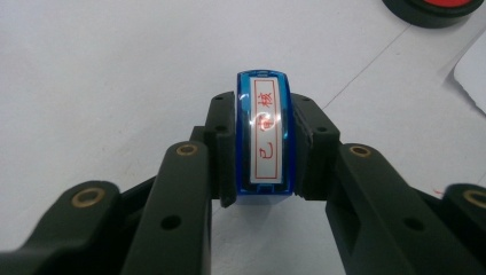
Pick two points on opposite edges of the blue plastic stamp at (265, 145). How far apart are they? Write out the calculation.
Real size ≈ 5.2 cm
Opposite edges: (265, 70), (265, 194)
Size in pixels = 194 - 70 = 124 px
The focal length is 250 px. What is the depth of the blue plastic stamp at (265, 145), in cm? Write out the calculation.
Depth = focal length * real size / size in pixels = 250 * 5.2 / 124 = 10.5 cm
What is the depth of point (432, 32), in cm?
16.7
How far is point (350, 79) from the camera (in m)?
0.155
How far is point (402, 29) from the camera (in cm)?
16.7
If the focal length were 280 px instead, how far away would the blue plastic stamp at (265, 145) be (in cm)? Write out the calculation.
Depth = focal length * real size / size in pixels = 280 * 5.2 / 124 = 11.7 cm
